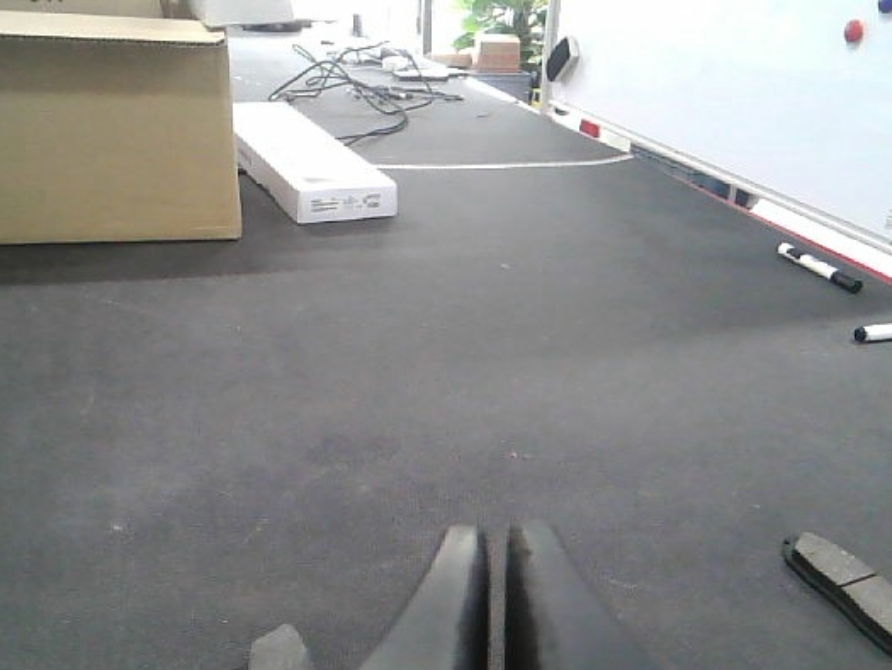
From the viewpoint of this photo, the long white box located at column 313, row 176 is 1.160 m away.
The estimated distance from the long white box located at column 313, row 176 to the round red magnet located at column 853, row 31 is 0.760 m.
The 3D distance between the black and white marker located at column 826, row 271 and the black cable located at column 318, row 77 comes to 1.521 m.
